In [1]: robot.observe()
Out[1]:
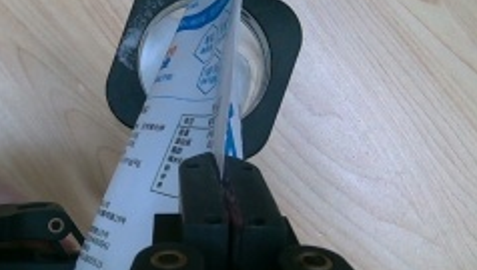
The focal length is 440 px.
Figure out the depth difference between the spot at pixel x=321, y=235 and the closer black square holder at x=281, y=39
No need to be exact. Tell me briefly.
The spot at pixel x=321, y=235 sits 3 inches further back.
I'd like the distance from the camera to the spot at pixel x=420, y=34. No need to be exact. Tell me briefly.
12 inches, roughly.
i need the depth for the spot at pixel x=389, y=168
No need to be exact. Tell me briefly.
About 11 inches from the camera.
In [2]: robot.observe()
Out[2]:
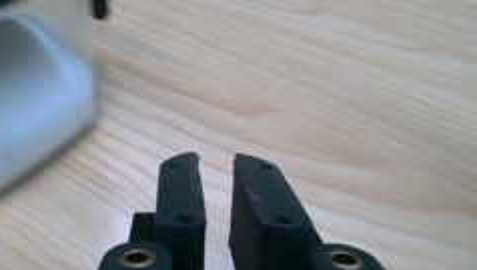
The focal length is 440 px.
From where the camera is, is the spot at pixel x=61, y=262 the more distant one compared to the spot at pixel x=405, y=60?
No
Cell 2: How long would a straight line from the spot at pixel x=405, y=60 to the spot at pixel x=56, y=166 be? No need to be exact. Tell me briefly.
Somewhere around 7 inches.
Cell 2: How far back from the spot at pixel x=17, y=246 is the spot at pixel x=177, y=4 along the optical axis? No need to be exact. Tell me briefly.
Something like 5 inches.
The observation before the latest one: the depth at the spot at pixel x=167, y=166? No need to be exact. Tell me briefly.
I'd say 6 inches.
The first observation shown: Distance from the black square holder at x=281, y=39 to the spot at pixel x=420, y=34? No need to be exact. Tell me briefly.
Around 6 inches, point to point.
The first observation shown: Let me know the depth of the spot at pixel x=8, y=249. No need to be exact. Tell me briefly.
It's roughly 5 inches from the lens.
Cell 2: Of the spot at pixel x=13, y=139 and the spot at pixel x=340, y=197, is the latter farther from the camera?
Yes
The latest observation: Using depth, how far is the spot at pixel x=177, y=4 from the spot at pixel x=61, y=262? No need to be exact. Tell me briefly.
7 inches or so.
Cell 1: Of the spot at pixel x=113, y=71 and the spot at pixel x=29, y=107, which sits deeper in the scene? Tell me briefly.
The spot at pixel x=29, y=107, by depth.
